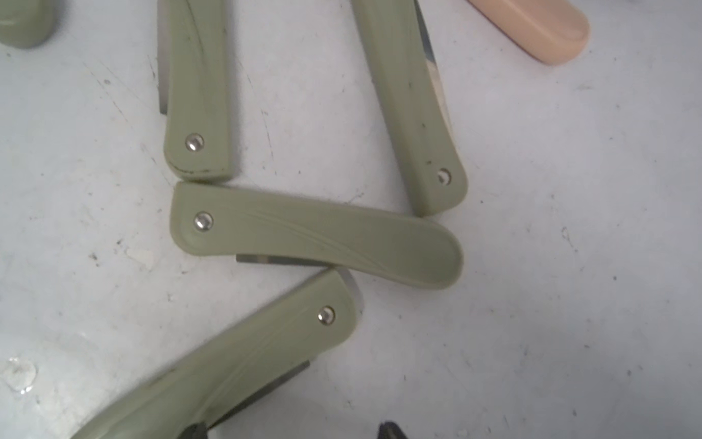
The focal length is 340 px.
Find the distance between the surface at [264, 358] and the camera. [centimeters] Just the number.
10

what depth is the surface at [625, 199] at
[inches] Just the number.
7

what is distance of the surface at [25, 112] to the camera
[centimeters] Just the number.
10

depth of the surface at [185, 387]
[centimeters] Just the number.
9

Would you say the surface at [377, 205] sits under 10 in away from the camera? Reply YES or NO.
YES

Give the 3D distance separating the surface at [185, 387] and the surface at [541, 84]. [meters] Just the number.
0.18

